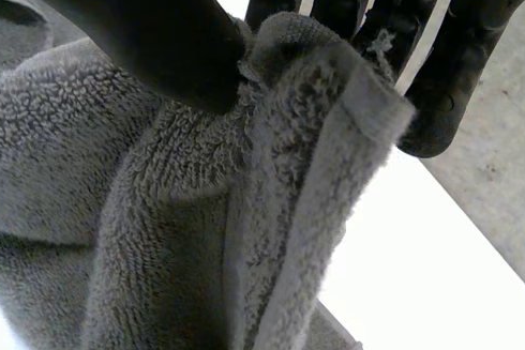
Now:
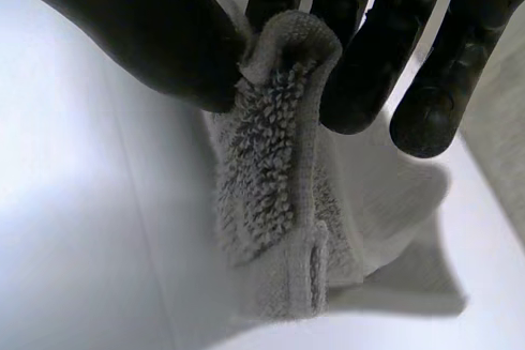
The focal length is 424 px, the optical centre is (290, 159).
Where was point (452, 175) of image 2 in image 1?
[399, 174]
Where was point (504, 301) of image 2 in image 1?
[466, 275]
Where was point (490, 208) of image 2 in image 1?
[439, 196]
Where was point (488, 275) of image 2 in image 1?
[448, 255]
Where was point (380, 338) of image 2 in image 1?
[364, 328]
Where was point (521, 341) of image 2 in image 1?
[488, 307]
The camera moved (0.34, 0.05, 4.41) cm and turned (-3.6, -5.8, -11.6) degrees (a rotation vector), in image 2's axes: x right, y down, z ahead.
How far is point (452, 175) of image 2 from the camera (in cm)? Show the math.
Same point in image 1: (399, 174)
Lens distortion: small
With the camera's turn undone = (399, 174) rotated by (3.6, 5.8, 11.6) degrees = (443, 174)
Shift in x = 443 - 452 = -9 px, too small to triangulate
Estimated depth ≈ 55.8 cm
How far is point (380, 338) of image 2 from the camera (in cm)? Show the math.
Same point in image 1: (364, 328)
Lens distortion: small
With the camera's turn undone = (364, 328) rotated by (3.6, 5.8, 11.6) degrees = (374, 316)
Shift in y = 316 - 338 = -22 px
Pixels from centre = 316 - 159 = 157 px
Depth = (focal length * move down - pixels from centre * move ahead) / shift = (424 * 0.05 - 157 * 4.41) / (-22) = (21.2 - 692.37) / (-22) = -671.17 / (-22) = 30.5 cm
